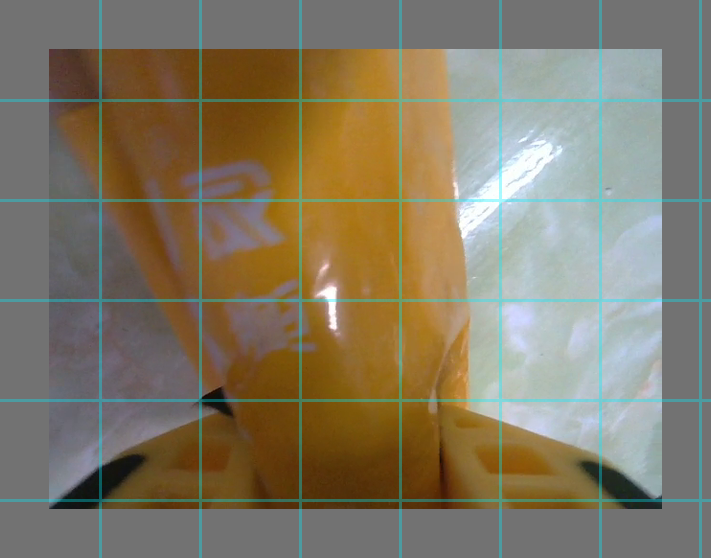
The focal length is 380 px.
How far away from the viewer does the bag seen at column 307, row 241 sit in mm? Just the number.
59
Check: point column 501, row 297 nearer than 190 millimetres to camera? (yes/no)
Yes
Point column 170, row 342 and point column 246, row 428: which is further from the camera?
point column 170, row 342
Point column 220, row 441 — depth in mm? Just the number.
70
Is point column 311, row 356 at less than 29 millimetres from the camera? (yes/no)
No
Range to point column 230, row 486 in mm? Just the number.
55
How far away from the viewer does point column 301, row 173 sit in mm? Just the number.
58
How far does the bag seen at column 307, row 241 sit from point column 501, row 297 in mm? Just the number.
63
